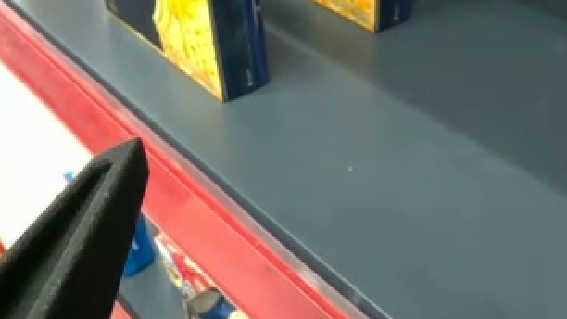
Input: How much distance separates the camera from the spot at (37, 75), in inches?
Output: 19
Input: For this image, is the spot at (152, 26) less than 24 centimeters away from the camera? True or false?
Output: False.
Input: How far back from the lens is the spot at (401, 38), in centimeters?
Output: 43
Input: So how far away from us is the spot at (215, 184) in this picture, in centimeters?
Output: 34
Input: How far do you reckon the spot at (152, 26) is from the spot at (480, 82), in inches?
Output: 9
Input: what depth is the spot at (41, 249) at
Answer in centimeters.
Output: 10
